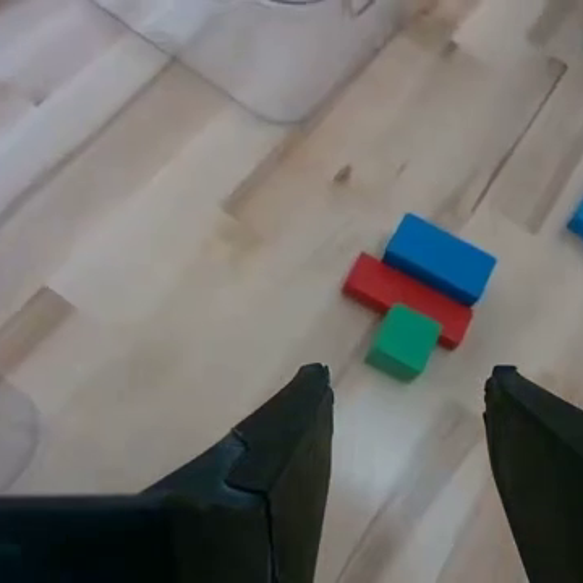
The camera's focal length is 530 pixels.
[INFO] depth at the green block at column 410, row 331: 0.281 m
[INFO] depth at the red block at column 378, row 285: 0.301 m
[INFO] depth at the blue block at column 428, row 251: 0.300 m
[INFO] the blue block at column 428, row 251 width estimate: 0.034 m
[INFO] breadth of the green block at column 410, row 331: 0.029 m
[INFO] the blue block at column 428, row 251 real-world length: 0.059 m
